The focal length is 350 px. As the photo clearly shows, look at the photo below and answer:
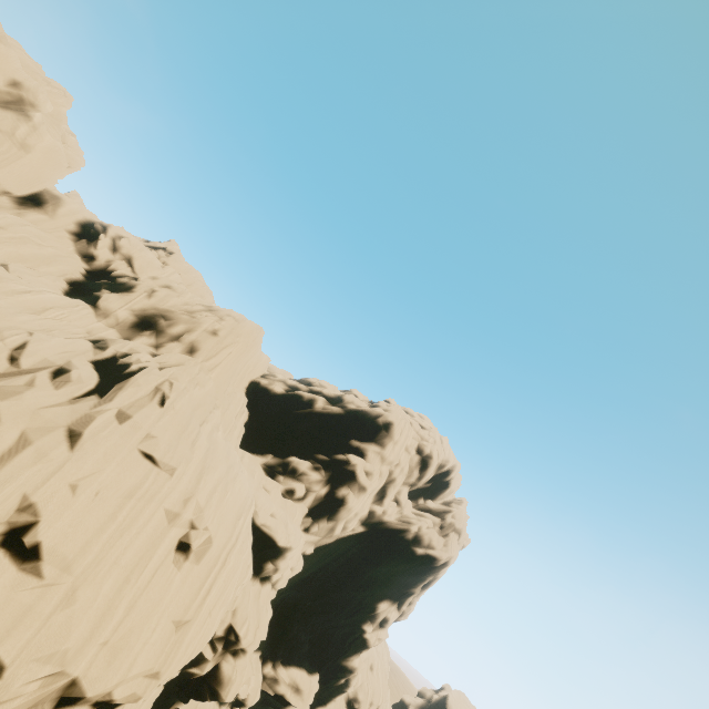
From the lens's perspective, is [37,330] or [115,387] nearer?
[115,387]

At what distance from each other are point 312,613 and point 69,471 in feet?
114

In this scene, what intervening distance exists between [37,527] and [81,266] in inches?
945

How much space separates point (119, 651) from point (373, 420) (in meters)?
25.0

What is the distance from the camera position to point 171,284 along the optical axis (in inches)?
1227

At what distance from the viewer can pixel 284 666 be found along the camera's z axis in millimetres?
34969

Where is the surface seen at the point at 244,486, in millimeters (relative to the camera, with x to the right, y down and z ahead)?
(-6248, 7504, 20094)

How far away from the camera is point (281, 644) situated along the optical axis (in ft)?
117

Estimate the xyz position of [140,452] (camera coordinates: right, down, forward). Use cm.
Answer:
(-918, 420, 1518)

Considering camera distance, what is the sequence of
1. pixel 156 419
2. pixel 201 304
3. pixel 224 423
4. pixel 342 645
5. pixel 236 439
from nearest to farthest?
pixel 156 419 → pixel 224 423 → pixel 236 439 → pixel 201 304 → pixel 342 645

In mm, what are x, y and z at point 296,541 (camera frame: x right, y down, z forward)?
(-3873, 12432, 23609)

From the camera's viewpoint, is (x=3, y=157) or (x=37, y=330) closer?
(x=37, y=330)

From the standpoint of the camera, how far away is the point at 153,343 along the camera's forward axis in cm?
2330

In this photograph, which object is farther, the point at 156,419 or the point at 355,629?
the point at 355,629

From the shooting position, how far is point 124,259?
32000mm

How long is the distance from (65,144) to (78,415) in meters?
38.7

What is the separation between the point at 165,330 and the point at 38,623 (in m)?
17.0

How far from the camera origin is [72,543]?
40.8ft

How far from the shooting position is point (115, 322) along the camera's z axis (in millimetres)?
23625

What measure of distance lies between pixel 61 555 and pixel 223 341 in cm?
1608

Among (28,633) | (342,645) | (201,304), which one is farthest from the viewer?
(342,645)

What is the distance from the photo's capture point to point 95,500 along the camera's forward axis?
1329 cm

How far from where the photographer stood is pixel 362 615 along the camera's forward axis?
38.4 meters
